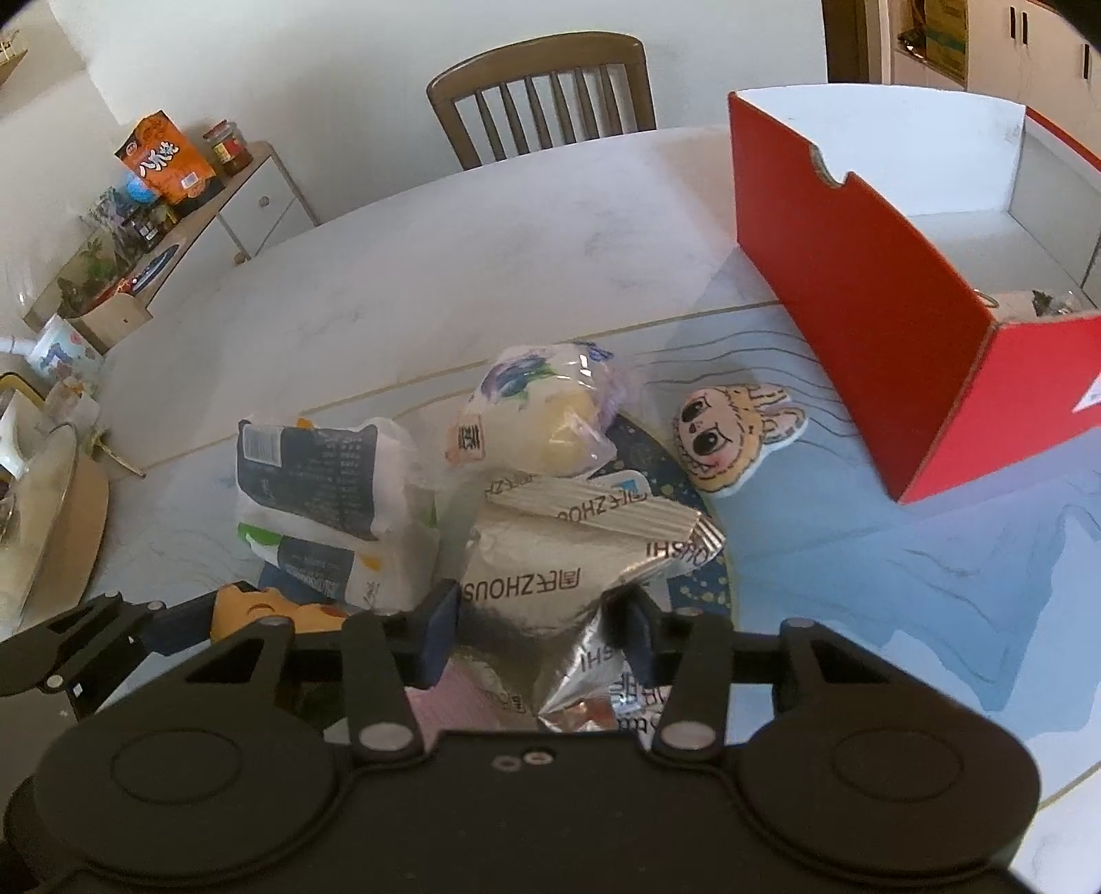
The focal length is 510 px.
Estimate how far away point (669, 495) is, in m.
0.22
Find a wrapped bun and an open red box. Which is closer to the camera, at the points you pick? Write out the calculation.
Wrapped bun: at (537, 413), depth ≈ 20.7 cm
Open red box: at (861, 310), depth ≈ 17.7 cm
Compare the depths: 17.7 < 20.7
Answer: open red box
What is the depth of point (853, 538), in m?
0.19
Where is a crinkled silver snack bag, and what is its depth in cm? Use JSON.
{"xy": [544, 551], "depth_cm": 13.2}
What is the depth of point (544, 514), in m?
0.15
